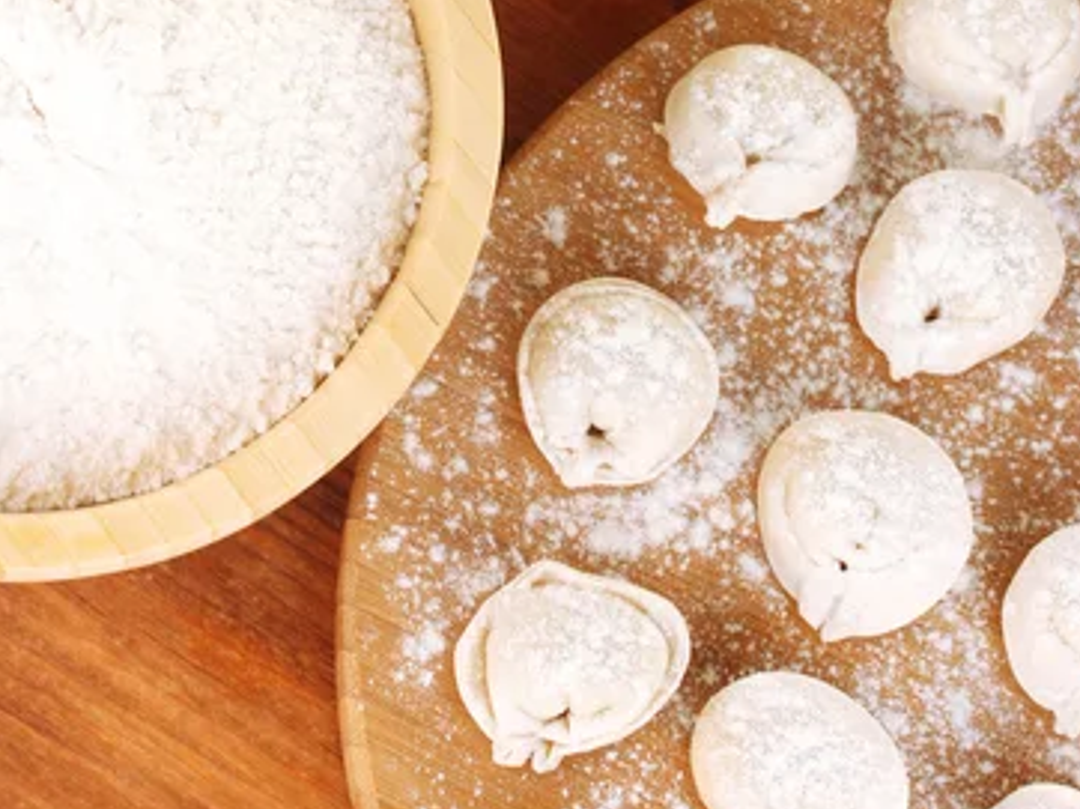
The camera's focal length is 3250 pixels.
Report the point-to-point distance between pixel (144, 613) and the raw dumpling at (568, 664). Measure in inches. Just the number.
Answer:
3.8
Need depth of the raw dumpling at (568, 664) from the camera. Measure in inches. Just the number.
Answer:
23.6
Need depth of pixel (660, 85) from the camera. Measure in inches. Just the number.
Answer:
24.9
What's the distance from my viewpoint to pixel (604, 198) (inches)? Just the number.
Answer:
24.8
